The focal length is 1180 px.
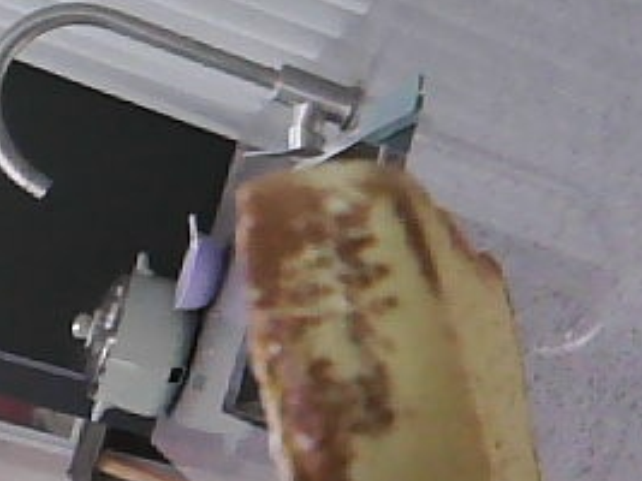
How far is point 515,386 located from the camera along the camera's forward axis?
157 millimetres

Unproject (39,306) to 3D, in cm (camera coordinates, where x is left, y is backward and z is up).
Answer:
(48.0, -206.1, -11.5)

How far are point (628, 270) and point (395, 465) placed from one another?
49.2 centimetres

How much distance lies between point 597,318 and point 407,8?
2.314 ft

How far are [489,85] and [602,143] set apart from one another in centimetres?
23.7

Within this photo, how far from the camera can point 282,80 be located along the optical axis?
1.305 meters

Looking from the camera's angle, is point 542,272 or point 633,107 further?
point 542,272

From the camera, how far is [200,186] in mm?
2120

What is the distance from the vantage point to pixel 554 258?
0.660m

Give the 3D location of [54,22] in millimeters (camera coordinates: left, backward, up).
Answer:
(275, -1274, 223)

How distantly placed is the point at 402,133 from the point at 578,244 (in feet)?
1.490

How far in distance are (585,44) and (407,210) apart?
0.644 metres

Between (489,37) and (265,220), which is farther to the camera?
(489,37)

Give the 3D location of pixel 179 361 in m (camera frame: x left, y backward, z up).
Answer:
(0.229, -1.921, -0.197)

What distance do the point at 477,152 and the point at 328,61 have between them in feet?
2.430

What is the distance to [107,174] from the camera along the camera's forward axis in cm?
209.1

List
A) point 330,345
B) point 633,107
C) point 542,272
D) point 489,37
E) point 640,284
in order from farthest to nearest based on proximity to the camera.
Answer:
point 489,37, point 542,272, point 633,107, point 640,284, point 330,345

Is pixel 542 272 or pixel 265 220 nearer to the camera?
pixel 265 220

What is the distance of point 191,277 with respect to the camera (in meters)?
1.872

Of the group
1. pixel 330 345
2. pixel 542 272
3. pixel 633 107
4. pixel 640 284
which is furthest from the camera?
pixel 542 272

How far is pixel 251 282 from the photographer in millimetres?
108

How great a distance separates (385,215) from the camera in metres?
0.109

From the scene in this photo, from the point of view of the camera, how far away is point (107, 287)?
6.817 feet
